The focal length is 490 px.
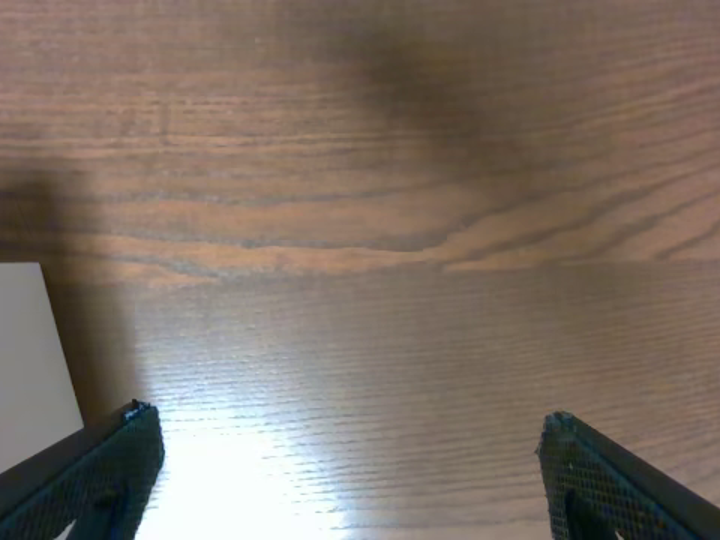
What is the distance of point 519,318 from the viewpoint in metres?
0.32

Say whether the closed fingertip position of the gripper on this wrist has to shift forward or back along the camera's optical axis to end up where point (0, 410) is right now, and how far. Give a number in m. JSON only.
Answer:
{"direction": "forward", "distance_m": 0.118}

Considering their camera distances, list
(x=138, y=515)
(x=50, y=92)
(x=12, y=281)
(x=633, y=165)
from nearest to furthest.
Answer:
(x=138, y=515) → (x=12, y=281) → (x=50, y=92) → (x=633, y=165)

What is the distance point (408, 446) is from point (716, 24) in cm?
34.7

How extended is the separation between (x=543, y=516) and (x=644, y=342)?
132 mm

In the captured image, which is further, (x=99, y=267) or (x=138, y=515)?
(x=99, y=267)

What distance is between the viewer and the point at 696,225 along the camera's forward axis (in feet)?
1.08

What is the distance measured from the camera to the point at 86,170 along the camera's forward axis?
0.934ft

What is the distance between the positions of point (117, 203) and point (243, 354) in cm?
11.9

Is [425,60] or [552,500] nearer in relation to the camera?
[552,500]

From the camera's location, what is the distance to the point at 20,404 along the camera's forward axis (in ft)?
0.74

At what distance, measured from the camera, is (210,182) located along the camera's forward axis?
0.29 m

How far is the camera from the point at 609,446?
0.08 m

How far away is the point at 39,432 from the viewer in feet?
0.78

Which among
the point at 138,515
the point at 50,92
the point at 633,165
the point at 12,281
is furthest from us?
the point at 633,165

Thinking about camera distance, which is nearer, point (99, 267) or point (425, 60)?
point (99, 267)

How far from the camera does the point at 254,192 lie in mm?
296

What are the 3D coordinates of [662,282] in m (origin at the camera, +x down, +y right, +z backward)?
(0.008, 0.200, -0.326)

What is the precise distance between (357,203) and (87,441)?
0.802 ft

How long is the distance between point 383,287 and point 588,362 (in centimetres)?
14.4

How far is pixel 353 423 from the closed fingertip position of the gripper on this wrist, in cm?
21.8

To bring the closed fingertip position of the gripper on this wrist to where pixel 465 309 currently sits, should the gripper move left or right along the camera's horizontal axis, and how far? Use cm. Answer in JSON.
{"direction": "right", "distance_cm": 7.0}

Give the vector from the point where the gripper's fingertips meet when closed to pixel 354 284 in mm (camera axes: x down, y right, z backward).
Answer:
(-26, -1, -209)

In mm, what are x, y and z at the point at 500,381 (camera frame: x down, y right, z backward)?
(72, 90, -314)

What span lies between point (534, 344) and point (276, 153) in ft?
0.67

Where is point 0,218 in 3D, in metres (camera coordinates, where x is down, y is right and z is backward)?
(-0.031, -0.212, -0.279)

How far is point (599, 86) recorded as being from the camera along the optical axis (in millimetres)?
321
